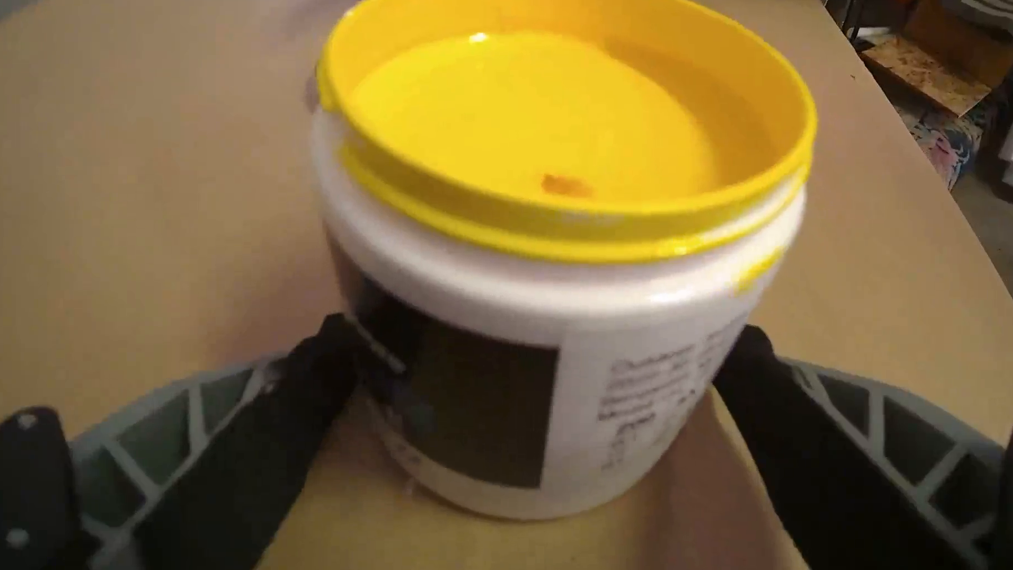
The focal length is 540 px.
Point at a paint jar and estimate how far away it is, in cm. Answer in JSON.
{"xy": [541, 250], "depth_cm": 5.5}
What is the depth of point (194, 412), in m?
0.07
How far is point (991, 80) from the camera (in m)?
1.58
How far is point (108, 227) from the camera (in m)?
0.14
